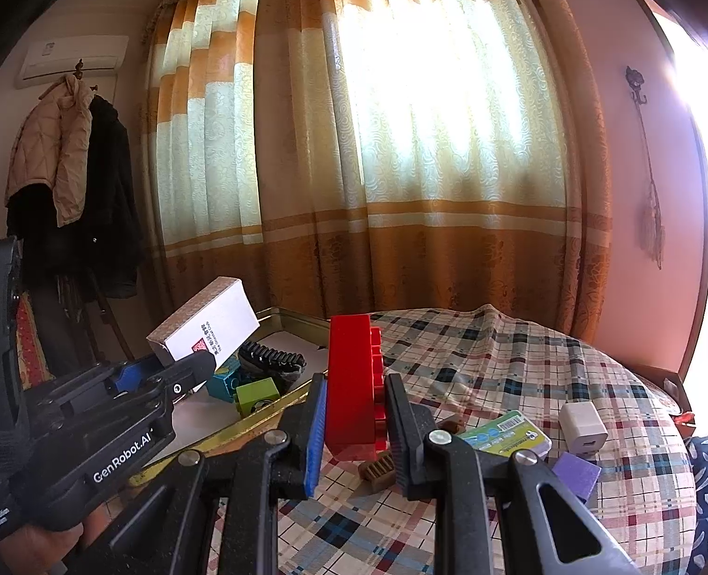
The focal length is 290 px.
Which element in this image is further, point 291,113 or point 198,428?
point 291,113

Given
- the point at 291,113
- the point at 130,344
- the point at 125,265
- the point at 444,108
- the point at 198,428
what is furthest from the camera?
the point at 130,344

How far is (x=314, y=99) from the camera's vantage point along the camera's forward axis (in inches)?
28.94

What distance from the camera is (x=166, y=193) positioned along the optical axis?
117.7 centimetres

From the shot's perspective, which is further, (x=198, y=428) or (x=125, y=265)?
(x=125, y=265)

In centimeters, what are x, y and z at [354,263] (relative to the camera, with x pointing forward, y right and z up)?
(80.4, 0.1, 6.7)

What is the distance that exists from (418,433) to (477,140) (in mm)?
684

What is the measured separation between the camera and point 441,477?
0.197ft

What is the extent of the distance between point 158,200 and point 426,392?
1.53m

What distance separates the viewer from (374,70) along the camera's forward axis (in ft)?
2.04

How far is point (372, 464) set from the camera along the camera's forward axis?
18.5cm

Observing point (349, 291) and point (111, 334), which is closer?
point (349, 291)

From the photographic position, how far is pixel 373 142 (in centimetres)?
67.4

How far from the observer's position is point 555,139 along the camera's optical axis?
458 millimetres

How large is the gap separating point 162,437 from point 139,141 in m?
1.83

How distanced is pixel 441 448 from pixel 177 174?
151.1 cm

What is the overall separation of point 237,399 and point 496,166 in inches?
25.85

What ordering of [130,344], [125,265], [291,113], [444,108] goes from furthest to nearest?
[130,344]
[125,265]
[291,113]
[444,108]

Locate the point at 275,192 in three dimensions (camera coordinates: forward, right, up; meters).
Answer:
(0.768, -0.222, 0.273)

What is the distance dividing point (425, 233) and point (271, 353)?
1.708 ft

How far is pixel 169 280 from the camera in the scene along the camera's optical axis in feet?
4.32

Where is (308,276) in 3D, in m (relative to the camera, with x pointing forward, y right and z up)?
(0.858, -0.137, 0.032)

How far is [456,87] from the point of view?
0.55m
